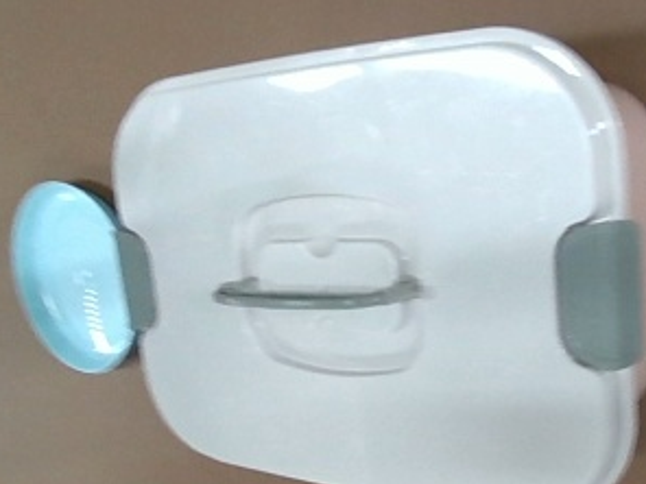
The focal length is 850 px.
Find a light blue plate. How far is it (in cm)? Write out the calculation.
Location: (68, 273)
Endpoints: (55, 181), (85, 372)
Apparent span = √((85 − 55)² + (372 − 181)²) = 193 px
Actual span ≈ 18.5 cm
Depth = focal length × actual span ÷ apparent span = 850 × 18.5 ÷ 193 = 81.5 cm
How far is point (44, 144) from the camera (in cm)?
80.8
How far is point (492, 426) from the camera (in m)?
0.420
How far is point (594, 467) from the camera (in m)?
0.394
